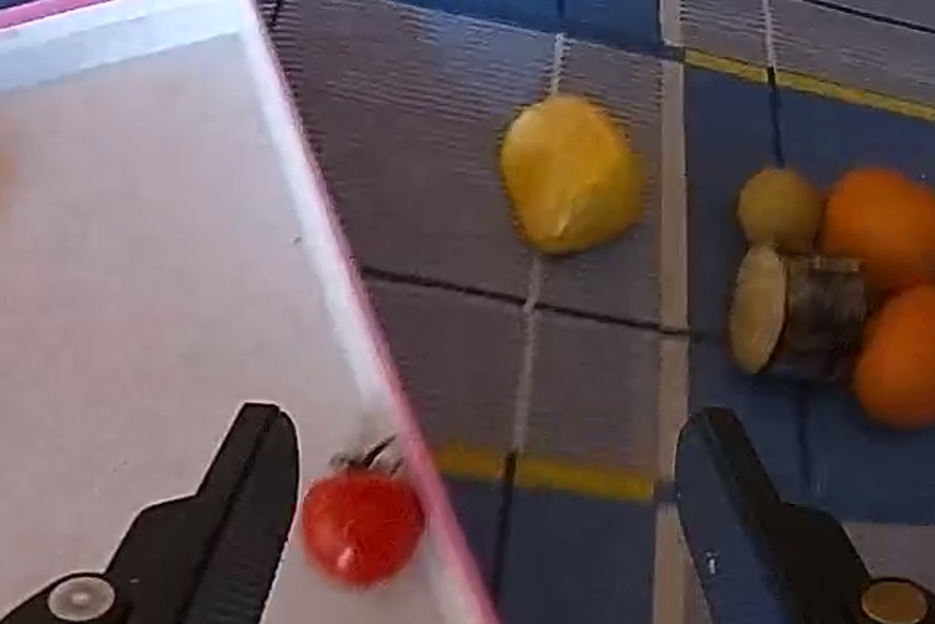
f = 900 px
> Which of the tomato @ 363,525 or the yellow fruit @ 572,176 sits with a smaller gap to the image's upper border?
The yellow fruit
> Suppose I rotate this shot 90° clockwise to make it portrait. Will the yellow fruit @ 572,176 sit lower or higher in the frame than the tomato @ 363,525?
Lower
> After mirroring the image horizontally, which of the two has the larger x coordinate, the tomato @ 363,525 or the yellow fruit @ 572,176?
The tomato
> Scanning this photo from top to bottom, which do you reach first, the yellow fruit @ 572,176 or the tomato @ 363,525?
The yellow fruit
